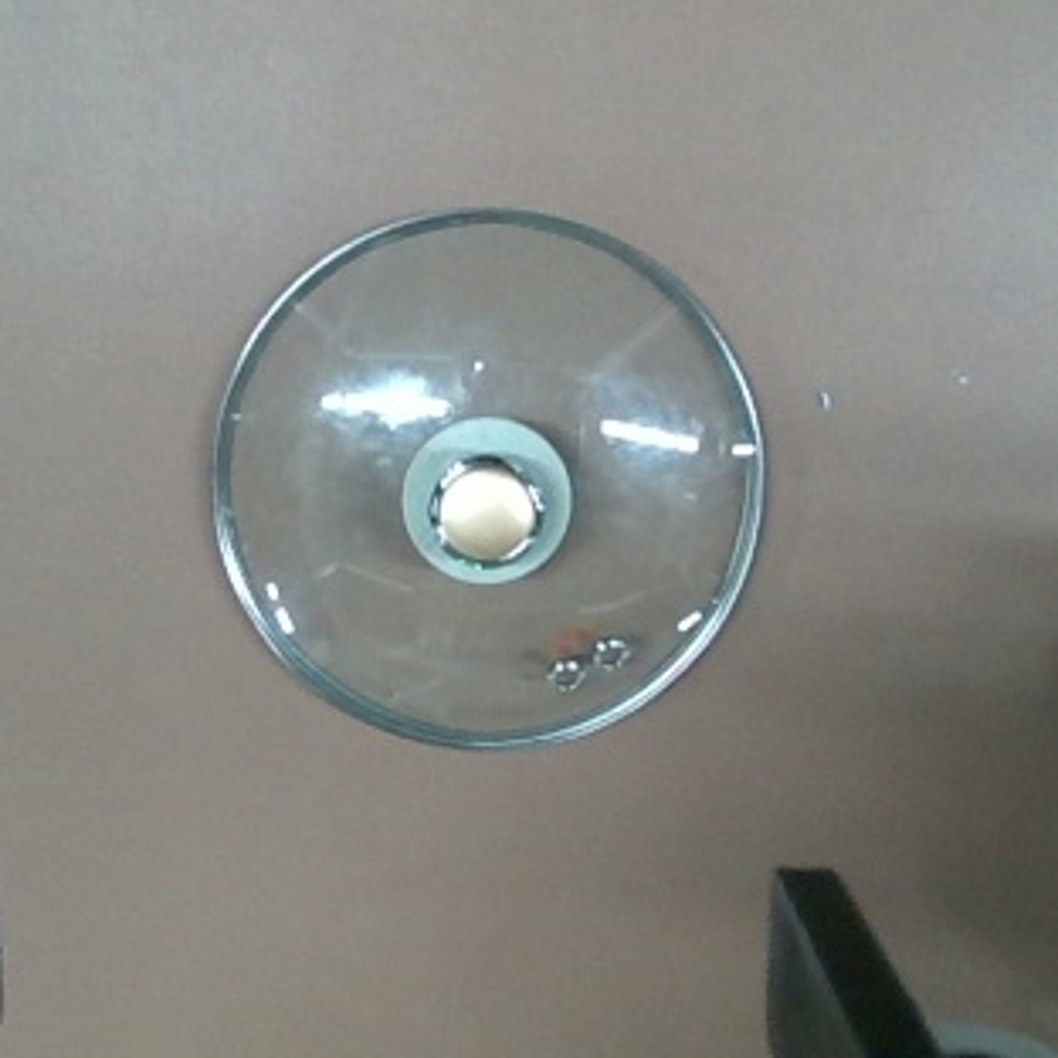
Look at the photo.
For the lid @ column 493, row 459, the width is 24.0 centimetres.
From the lens, the lid @ column 493, row 459 is about 52.7 centimetres away.
